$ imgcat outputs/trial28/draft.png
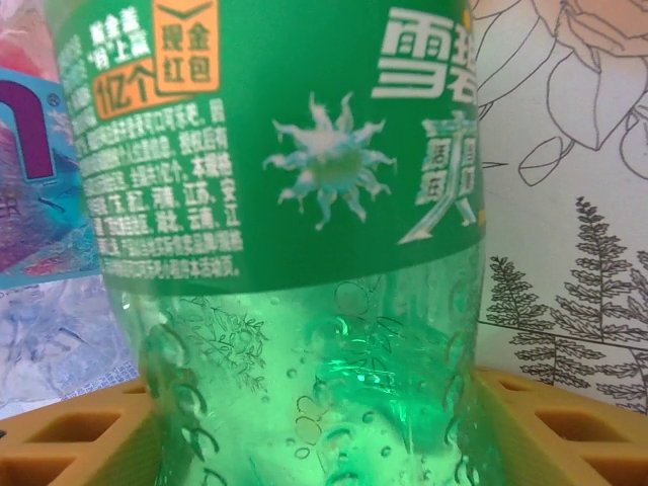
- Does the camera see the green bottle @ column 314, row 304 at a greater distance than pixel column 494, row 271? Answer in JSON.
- {"result": false}
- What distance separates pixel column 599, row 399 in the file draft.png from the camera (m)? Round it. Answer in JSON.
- {"result_m": 0.08}
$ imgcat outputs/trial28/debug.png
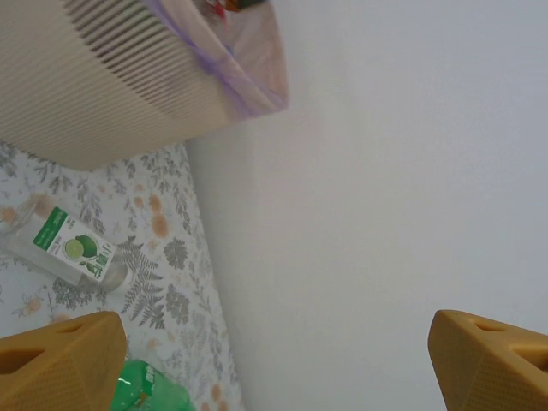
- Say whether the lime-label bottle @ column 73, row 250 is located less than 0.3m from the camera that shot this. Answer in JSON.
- {"result": false}
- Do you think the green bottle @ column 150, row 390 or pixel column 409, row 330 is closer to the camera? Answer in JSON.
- {"result": "green bottle @ column 150, row 390"}
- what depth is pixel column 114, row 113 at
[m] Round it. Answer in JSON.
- {"result_m": 0.34}
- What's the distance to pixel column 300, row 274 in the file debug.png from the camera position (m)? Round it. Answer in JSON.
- {"result_m": 0.69}
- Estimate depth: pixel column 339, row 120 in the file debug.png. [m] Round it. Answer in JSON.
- {"result_m": 0.66}
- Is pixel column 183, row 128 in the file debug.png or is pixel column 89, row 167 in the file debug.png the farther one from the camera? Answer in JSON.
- {"result": "pixel column 89, row 167 in the file debug.png"}
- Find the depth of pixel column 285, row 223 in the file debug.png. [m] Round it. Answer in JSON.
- {"result_m": 0.70}
